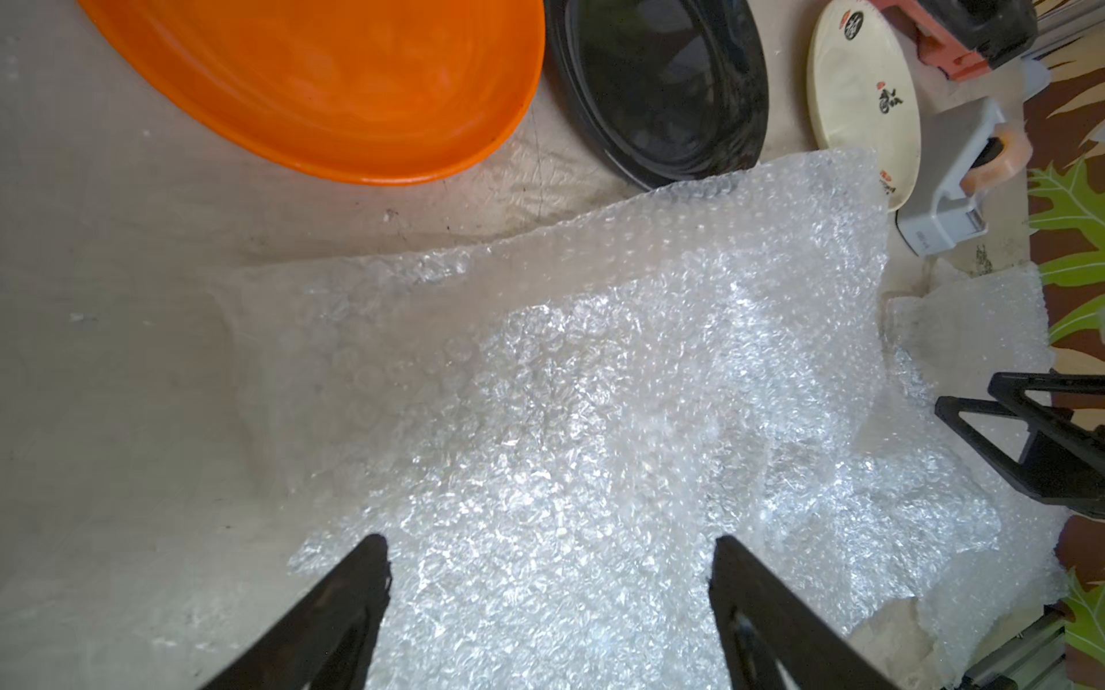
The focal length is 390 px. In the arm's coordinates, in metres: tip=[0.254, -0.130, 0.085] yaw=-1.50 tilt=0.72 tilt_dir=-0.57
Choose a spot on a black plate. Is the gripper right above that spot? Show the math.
Black plate: at (662, 68)
Spot straight below the gripper: (468, 485)
Error right in the image ≈ 0.099 m
Error up in the image ≈ 0.199 m
Image right, in the arm's axes = (cos(yaw), sin(yaw)) = (cos(-1.50), sin(-1.50)) = (0.071, -0.997)
Image up, in the arm's axes = (-sin(yaw), cos(yaw)) = (0.997, 0.071)
Move = error right × image right + error up × image up = 0.099 × (0.071, -0.997) + 0.199 × (0.997, 0.071) = (0.205, -0.085) m
New position = tip + move = (0.254, -0.130) + (0.205, -0.085) = (0.459, -0.215) m
Length of the move = √(0.205² + (-0.085)²) = 0.222 m
Lined up (within 0.02 m)? 0.222 ≥ 0.02, so no
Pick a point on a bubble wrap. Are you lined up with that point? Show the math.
Bubble wrap: at (589, 394)
Spot straight below the gripper: (468, 485)
Error right in the image ≈ 0.059 m
Error up in the image ≈ 0.035 m
Image right, in the arm's axes = (cos(yaw), sin(yaw)) = (cos(-1.50), sin(-1.50)) = (0.071, -0.997)
Image up, in the arm's axes = (-sin(yaw), cos(yaw)) = (0.997, 0.071)
Move = error right × image right + error up × image up = 0.059 × (0.071, -0.997) + 0.035 × (0.997, 0.071) = (0.039, -0.056) m
New position = tip + move = (0.254, -0.130) + (0.039, -0.056) = (0.293, -0.186) m
Length of the move = √(0.039² + (-0.056)²) = 0.068 m
Lined up (within 0.02 m)? 0.068 ≥ 0.02, so no
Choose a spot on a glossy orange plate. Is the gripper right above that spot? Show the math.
Glossy orange plate: at (374, 92)
Spot straight below the gripper: (468, 485)
Error right in the image ≈ -0.041 m
Error up in the image ≈ 0.143 m
Image right, in the arm's axes = (cos(yaw), sin(yaw)) = (cos(-1.50), sin(-1.50)) = (0.071, -0.997)
Image up, in the arm's axes = (-sin(yaw), cos(yaw)) = (0.997, 0.071)
Move = error right × image right + error up × image up = -0.041 × (0.071, -0.997) + 0.143 × (0.997, 0.071) = (0.140, 0.051) m
New position = tip + move = (0.254, -0.130) + (0.140, 0.051) = (0.394, -0.079) m
Length of the move = √(0.140² + 0.051²) = 0.149 m
Lined up (within 0.02 m)? 0.149 ≥ 0.02, so no
